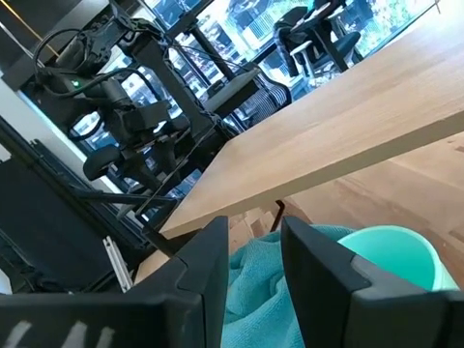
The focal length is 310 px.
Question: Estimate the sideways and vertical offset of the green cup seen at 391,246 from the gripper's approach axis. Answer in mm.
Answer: right by 103 mm; down by 68 mm

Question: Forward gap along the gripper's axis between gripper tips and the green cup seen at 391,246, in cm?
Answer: 9.1 cm

